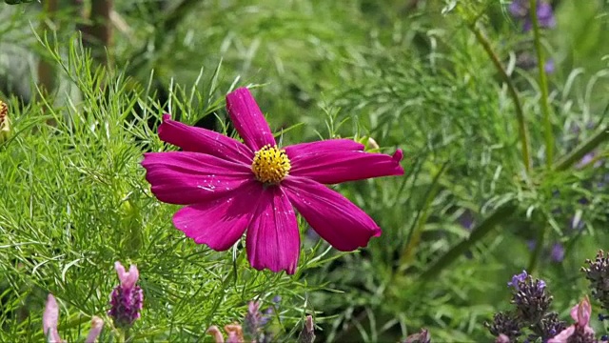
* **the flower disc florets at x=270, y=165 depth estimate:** 47.5 cm
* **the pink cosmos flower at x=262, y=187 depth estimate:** 47.8 cm
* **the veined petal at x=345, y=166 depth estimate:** 47.8 cm
